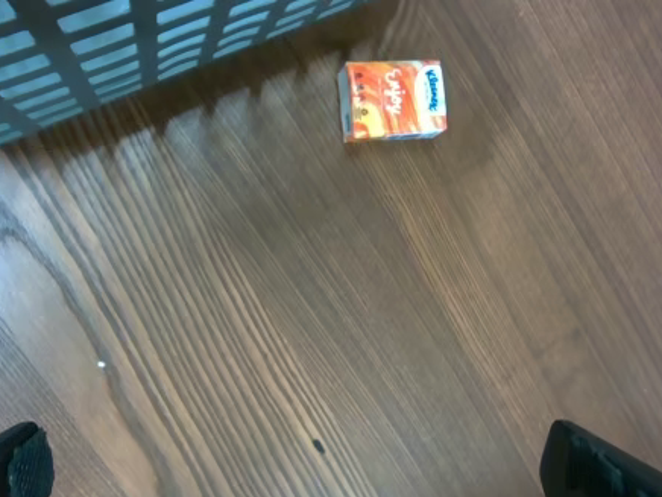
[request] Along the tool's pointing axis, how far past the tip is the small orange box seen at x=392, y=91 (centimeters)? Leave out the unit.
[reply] 29.6
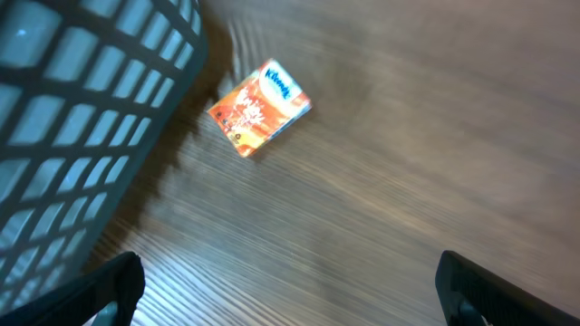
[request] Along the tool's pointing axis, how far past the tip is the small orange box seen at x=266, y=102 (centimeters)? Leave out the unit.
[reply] 17.2
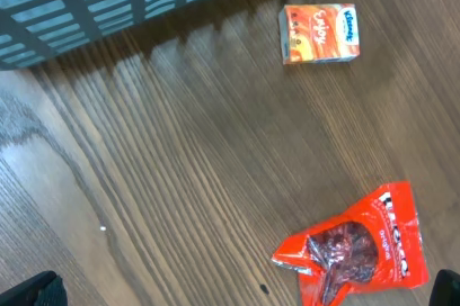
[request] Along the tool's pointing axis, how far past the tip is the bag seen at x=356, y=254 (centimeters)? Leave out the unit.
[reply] 19.7
